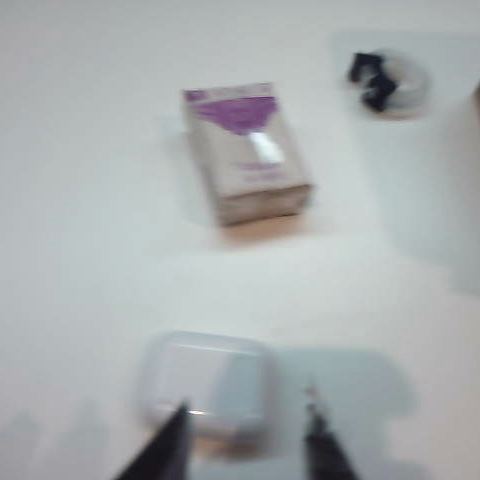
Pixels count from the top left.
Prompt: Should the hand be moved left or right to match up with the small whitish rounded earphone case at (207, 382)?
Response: left

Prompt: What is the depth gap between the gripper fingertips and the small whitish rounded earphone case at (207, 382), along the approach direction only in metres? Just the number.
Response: 0.075

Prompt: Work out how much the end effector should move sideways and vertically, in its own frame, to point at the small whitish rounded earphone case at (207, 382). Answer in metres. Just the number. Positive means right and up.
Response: [-0.028, -0.067]

